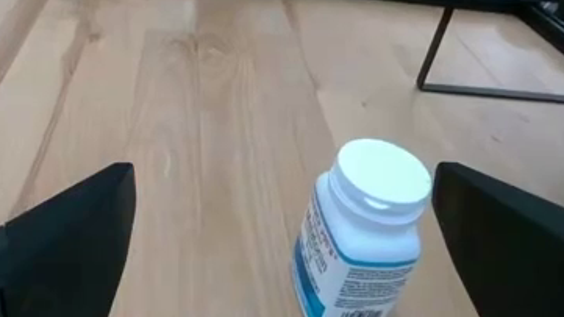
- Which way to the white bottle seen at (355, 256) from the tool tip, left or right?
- Right, I think.
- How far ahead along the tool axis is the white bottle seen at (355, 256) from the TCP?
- Approximately 6.7 centimeters.
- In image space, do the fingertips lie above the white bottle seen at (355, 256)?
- Yes.
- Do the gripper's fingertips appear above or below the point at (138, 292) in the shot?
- The gripper's fingertips appear above the point at (138, 292) in the shot.
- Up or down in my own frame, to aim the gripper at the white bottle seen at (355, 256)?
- The gripper should go down.
